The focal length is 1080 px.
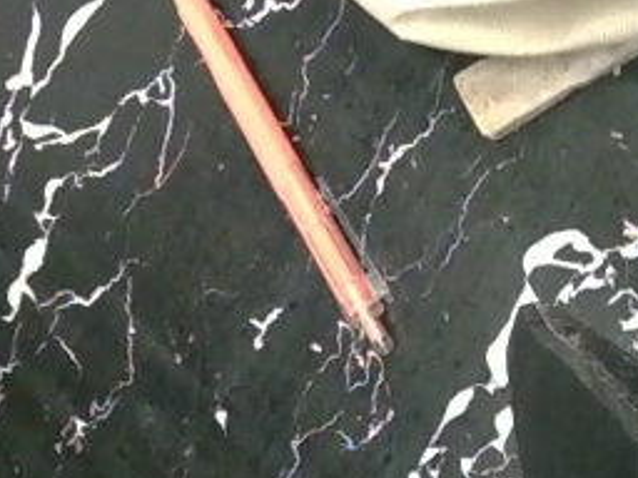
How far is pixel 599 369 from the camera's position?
0.115 metres

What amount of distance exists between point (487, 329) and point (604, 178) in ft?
0.179

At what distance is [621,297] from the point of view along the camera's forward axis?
295 mm

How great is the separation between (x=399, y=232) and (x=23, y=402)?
163mm

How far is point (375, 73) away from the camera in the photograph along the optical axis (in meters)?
0.331

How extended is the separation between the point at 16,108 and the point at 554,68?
0.683ft

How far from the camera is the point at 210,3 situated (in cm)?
35.9

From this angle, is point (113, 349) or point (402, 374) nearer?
point (402, 374)

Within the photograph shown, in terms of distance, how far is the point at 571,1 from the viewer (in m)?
0.256

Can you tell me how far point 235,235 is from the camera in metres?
0.355

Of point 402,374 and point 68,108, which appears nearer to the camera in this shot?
point 402,374

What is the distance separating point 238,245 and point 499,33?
121 millimetres

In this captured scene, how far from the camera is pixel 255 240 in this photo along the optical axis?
350 millimetres

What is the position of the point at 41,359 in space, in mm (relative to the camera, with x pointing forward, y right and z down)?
(395, -102, 44)

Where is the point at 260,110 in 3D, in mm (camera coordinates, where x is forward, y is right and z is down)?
(341, -19, -41)

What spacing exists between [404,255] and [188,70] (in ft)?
0.331

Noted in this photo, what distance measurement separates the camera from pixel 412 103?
32.5cm

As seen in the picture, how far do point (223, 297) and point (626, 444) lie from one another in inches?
10.38

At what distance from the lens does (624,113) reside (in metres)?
0.295

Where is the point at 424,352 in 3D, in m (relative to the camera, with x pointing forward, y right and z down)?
(0.322, 0.031, 0.033)
